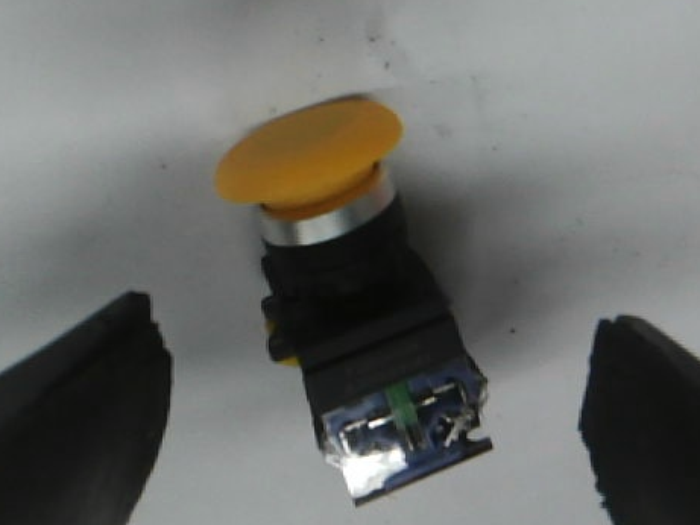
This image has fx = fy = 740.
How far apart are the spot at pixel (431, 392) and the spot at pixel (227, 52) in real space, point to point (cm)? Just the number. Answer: 8.2
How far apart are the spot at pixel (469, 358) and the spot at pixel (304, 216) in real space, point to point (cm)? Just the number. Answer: 4.6
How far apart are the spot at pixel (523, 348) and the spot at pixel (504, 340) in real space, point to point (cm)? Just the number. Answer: 0.5
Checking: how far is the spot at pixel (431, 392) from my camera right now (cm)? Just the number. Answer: 15.6
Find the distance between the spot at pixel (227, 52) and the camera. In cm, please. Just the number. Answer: 15.4
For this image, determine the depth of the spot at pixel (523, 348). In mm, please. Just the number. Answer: 188
